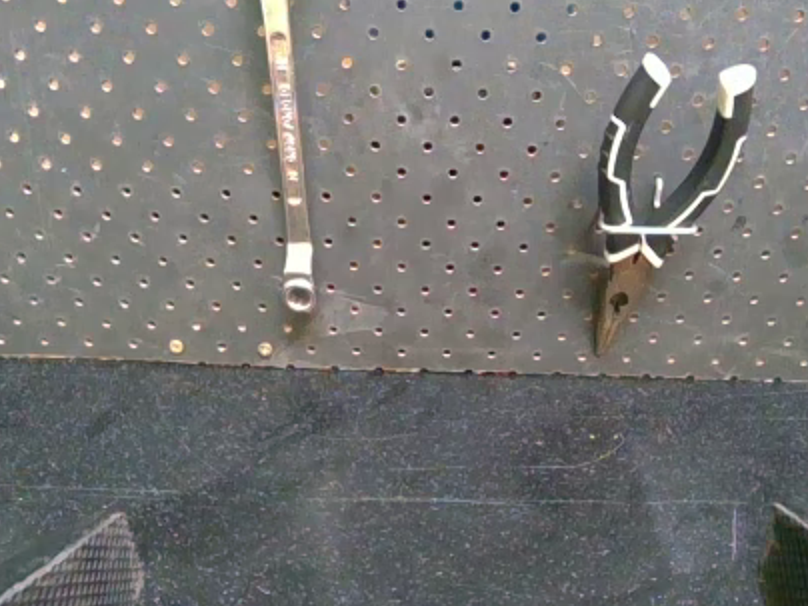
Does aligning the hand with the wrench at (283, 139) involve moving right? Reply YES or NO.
NO.
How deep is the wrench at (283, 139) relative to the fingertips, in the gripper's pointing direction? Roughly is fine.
24 cm.
